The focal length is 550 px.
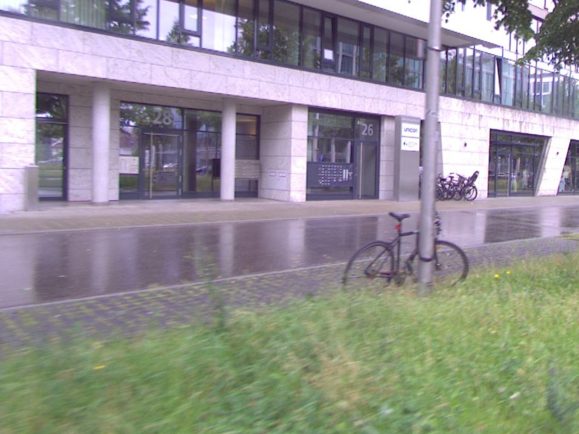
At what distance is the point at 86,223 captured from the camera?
1249cm

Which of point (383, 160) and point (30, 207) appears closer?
point (30, 207)

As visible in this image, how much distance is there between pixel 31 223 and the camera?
12335 mm

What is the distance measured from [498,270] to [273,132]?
15.0 meters

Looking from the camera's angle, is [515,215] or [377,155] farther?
[377,155]

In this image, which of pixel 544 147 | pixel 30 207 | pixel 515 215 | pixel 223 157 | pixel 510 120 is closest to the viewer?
pixel 30 207

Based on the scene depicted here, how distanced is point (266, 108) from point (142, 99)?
456 centimetres

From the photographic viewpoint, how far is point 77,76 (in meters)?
16.0

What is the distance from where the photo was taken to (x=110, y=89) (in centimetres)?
1808

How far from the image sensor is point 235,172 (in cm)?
2046

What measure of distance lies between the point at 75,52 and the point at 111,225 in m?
5.54

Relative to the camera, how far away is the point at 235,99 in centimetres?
1900

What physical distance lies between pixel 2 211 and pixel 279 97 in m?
8.82

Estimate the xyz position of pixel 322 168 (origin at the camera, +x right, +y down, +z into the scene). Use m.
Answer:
(1.31, -1.76, 21.01)

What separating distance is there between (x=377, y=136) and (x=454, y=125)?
4453mm

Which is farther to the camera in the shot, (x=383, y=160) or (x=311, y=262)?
(x=383, y=160)

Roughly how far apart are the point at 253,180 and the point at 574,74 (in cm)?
2203

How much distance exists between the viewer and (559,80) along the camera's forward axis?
30.4m

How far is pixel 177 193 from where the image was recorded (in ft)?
64.9

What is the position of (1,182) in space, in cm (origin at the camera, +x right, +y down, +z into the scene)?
(-695, -85, 1468)

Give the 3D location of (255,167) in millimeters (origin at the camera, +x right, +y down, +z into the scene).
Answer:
(-1230, -1792, 21158)

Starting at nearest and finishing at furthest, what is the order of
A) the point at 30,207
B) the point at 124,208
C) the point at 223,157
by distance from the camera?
1. the point at 30,207
2. the point at 124,208
3. the point at 223,157

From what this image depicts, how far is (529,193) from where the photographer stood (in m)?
29.2
